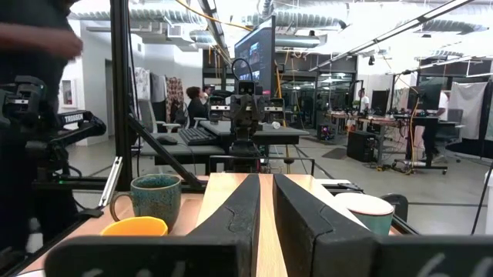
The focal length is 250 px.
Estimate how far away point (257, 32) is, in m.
1.176
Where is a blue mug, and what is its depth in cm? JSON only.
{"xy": [155, 195], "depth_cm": 48.8}
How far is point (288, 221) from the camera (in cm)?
8.3
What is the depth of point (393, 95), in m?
4.582
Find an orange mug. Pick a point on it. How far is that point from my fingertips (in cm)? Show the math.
Where the fingertips would meet: at (267, 181), depth ≈ 10.9 cm
Orange mug: at (142, 225), depth ≈ 39.1 cm
Ahead = object depth − fingertip depth = 39.1 − 10.9 = 28.2 cm
Right of the fingertips ≈ -17.0 cm
Down from the fingertips ≈ 11.9 cm
Total distance = √(ahead² + right² + down²) = √(28.2² + (-17.0)² + 11.9²) = 35.0 cm
